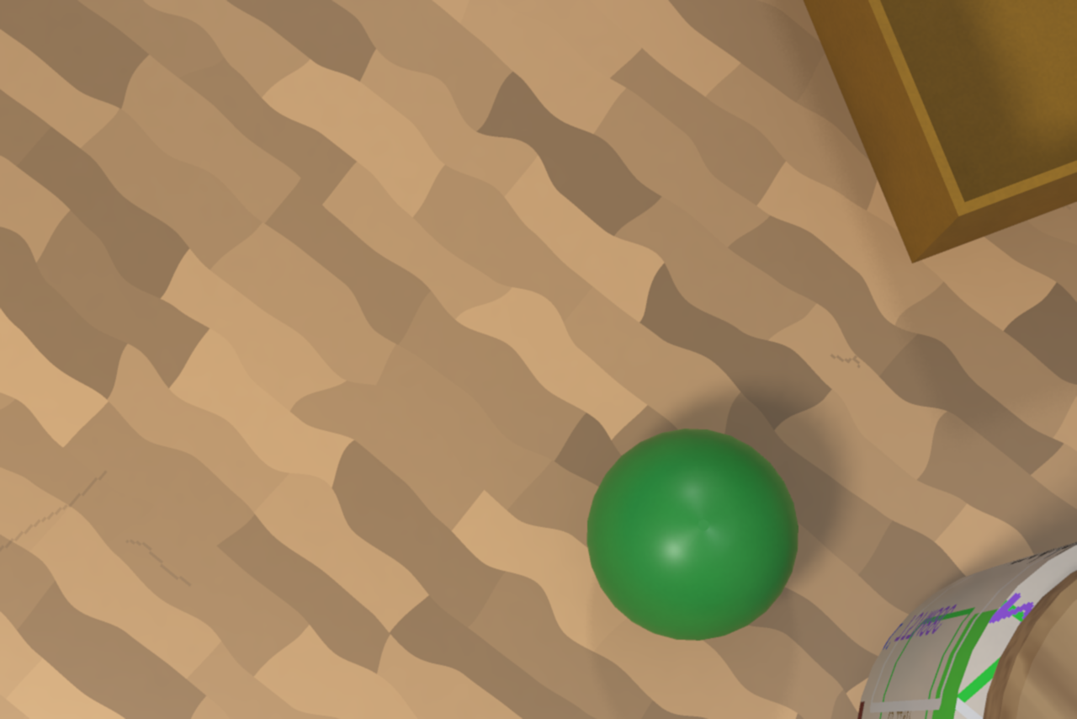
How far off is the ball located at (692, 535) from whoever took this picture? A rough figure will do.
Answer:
419 mm
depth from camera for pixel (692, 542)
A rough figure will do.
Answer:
419 mm
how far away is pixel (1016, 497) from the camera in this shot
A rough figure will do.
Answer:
463 mm
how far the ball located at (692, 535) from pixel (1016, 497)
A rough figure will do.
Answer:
80 mm
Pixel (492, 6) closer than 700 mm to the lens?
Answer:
yes
